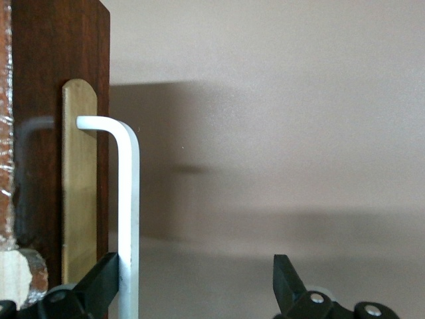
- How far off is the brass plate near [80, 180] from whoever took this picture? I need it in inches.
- Roughly 6.0 in.
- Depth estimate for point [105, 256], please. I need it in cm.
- Close to 14.2 cm.
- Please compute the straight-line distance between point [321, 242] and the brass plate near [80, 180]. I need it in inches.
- Around 9.0 in.
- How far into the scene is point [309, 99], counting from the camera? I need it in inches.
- 10.2 in from the camera.
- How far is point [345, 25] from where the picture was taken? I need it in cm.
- About 25.0 cm.
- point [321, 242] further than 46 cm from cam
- no
